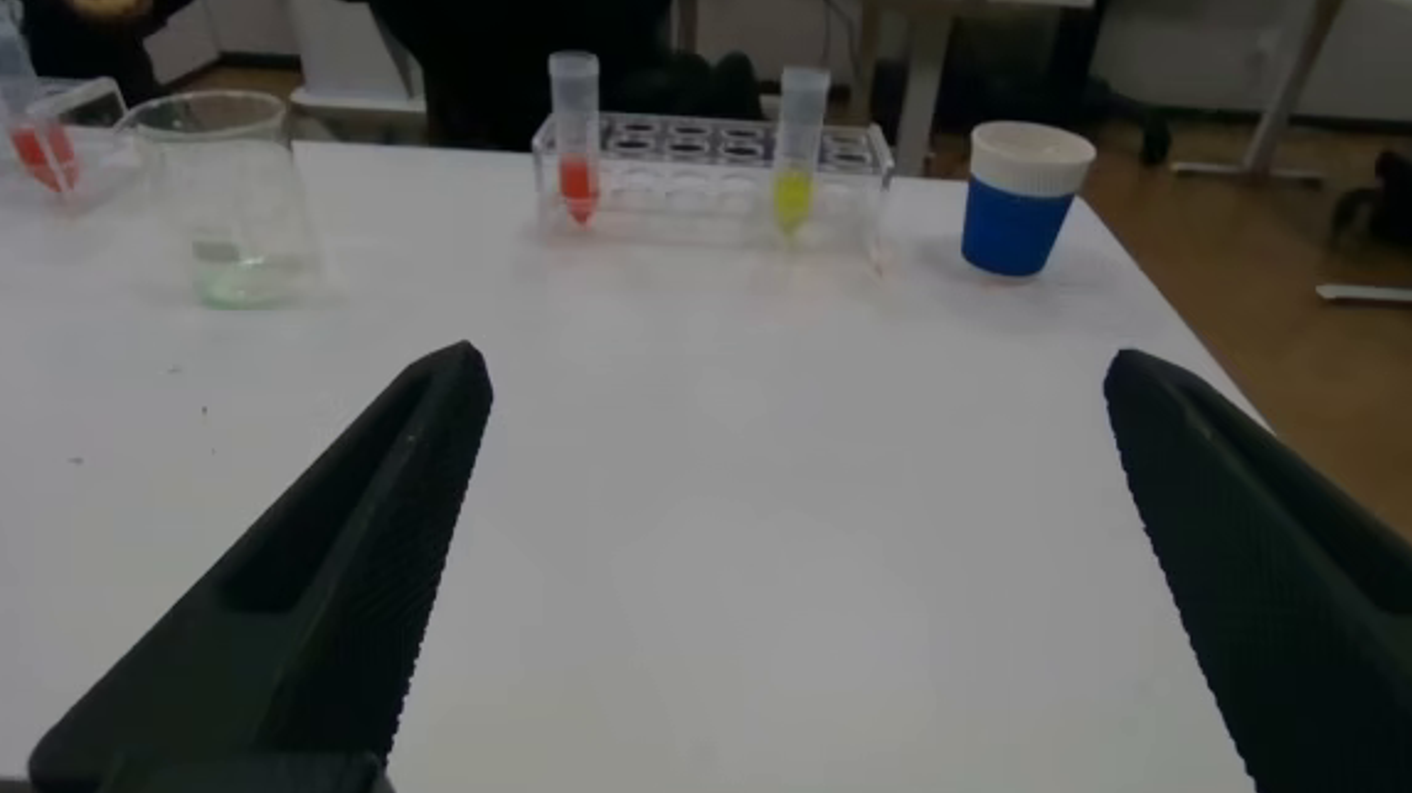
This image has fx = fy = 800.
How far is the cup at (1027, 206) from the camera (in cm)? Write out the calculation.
True size: about 10.0 cm
Opposite edges: (1022, 273), (1035, 124)
Apparent size = sqrt((1035 - 1022)^2 + (273 - 124)^2) = 150 px
Depth = focal length * true size / apparent size = 800 * 10.0 / 150 = 53.3 cm
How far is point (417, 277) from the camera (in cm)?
51.9
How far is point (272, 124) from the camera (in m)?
0.44
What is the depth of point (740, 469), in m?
0.39
